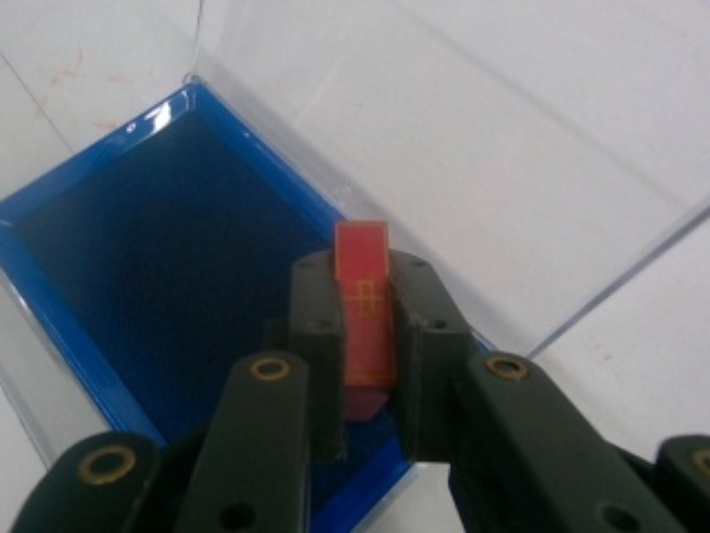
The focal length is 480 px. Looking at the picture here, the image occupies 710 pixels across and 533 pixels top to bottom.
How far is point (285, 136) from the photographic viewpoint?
0.172m

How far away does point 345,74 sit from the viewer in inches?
7.34

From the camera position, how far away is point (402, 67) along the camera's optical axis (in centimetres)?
19.0

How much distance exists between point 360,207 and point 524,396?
105mm

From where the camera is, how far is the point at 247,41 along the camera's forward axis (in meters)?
0.191

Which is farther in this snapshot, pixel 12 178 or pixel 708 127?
pixel 708 127

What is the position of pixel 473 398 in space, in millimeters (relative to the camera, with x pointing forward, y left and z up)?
(68, -16, -18)

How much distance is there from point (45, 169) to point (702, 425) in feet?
0.716

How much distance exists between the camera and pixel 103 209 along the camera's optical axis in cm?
13.6

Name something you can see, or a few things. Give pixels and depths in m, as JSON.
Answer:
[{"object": "open blue-lined box", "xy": [167, 267], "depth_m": 0.130}, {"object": "small flat red chip", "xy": [367, 309], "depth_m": 0.091}]

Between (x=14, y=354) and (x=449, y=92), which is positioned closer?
(x=14, y=354)

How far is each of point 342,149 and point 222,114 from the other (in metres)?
0.043

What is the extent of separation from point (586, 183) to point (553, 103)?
0.118ft

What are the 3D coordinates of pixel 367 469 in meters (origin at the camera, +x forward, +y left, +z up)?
(0.113, -0.003, -0.047)

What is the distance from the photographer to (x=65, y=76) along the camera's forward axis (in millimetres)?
176

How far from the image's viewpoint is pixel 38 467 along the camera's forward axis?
0.119 meters

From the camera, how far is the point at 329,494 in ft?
0.361

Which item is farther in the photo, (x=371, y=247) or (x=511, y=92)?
(x=511, y=92)
